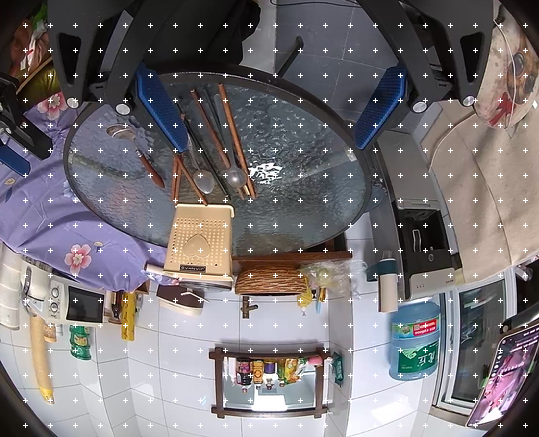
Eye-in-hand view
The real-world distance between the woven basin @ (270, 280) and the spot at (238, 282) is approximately 200 mm.
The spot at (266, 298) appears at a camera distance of 1285 mm.
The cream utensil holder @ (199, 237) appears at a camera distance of 402 mm.
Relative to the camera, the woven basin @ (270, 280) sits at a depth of 927 mm.
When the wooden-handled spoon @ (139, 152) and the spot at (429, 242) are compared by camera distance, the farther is the spot at (429, 242).
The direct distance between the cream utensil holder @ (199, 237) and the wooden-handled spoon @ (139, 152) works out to 207 mm.
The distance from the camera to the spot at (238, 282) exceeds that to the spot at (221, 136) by 753 mm.
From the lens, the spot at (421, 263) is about 697 mm away.
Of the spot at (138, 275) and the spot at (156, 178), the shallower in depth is the spot at (156, 178).
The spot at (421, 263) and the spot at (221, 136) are 903 mm apart.
